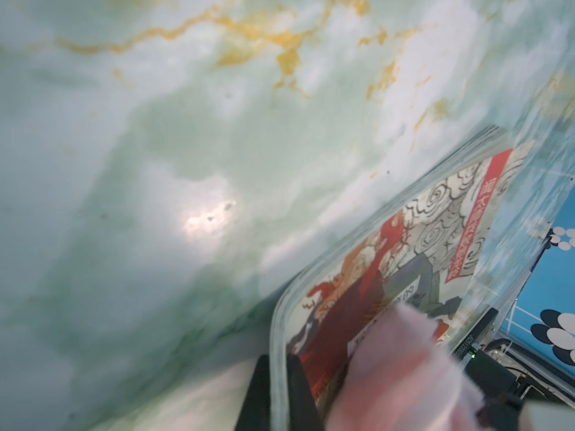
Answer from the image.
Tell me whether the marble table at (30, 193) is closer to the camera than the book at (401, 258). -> yes
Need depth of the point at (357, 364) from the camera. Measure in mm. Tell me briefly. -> The point at (357, 364) appears at a camera distance of 135 mm.
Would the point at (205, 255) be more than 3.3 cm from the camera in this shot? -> yes
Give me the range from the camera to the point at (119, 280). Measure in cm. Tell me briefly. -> Relative to the camera, the point at (119, 280) sits at a depth of 5.4 cm.
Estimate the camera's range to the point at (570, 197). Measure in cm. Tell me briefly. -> The distance between the lens and the point at (570, 197) is 51.3 cm.
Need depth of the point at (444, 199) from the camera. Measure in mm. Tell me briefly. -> The point at (444, 199) is at a depth of 134 mm.
